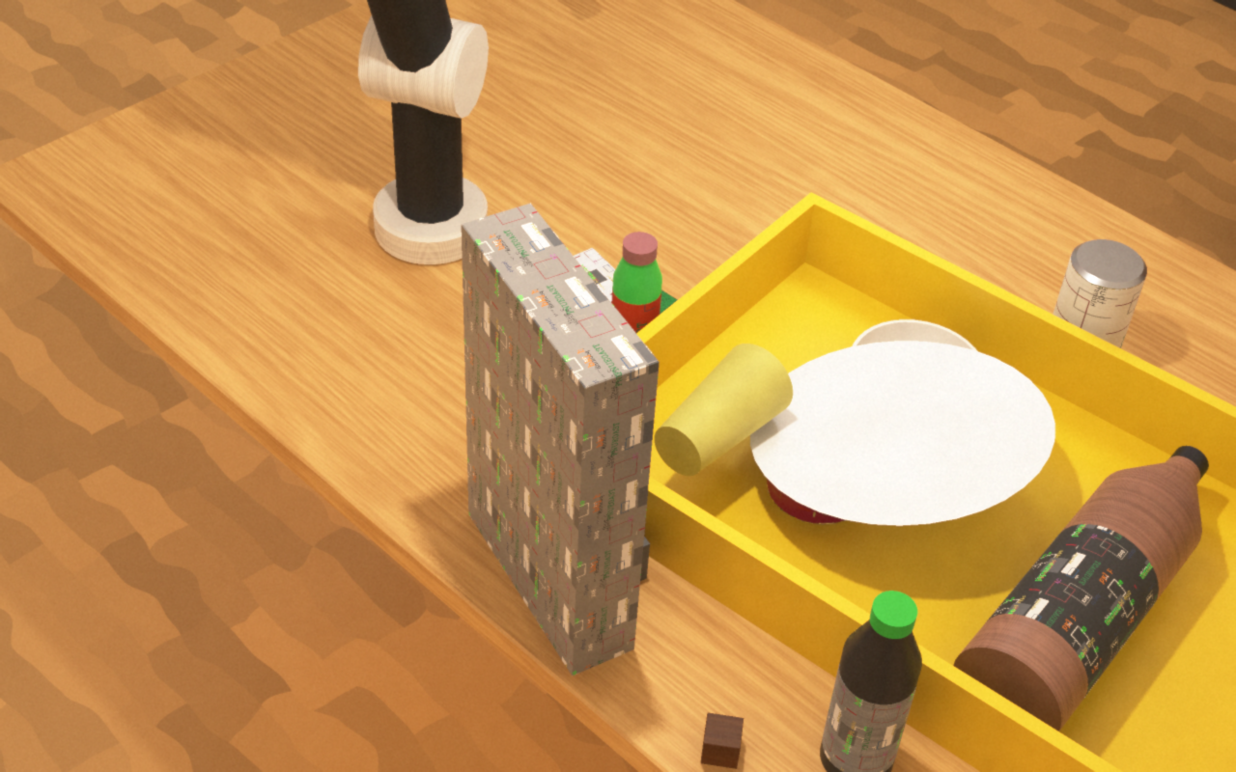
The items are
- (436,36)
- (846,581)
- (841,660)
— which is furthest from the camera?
(436,36)

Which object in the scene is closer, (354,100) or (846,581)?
(846,581)

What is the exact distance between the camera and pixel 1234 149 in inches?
113.06

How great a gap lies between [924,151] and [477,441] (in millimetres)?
705

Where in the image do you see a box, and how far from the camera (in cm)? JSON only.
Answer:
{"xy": [556, 433], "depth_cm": 111.9}

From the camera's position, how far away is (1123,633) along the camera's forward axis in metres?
1.236

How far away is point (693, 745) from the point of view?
48.08 inches

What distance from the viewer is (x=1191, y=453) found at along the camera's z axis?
4.502 ft

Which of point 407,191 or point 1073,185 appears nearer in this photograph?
point 407,191

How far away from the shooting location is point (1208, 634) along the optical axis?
4.306ft

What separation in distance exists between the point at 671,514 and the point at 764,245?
333 mm

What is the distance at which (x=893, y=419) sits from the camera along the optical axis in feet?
4.583

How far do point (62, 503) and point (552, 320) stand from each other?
1306mm

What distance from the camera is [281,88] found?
178.9cm

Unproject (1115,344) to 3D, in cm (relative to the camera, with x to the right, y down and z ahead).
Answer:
(44.3, -3.7, 148.3)

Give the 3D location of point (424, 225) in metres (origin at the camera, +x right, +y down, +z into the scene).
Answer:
(-0.183, -0.152, 1.580)

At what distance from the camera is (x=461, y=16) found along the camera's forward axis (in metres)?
1.905

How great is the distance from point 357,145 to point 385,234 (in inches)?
7.15

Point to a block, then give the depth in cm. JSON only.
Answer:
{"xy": [721, 740], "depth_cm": 119.4}
